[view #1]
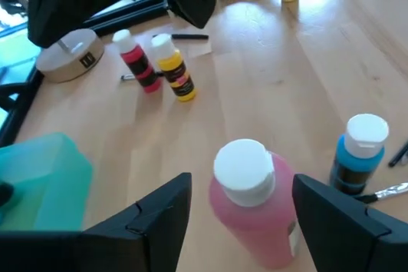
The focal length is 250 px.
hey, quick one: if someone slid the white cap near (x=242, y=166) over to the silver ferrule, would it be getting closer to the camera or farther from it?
farther
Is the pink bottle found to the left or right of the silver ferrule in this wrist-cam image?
left
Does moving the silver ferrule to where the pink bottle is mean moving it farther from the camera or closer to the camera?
closer
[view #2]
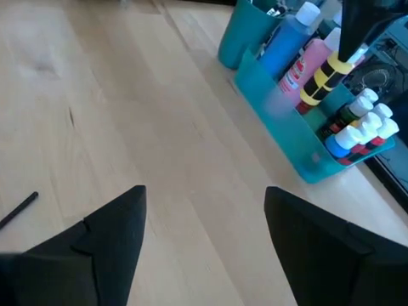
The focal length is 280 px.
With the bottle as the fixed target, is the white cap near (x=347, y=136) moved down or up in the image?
up
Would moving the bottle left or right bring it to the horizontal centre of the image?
left
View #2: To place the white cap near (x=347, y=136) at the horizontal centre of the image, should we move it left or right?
left
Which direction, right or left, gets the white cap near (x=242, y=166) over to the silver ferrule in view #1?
right
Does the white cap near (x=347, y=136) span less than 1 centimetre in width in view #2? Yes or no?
no
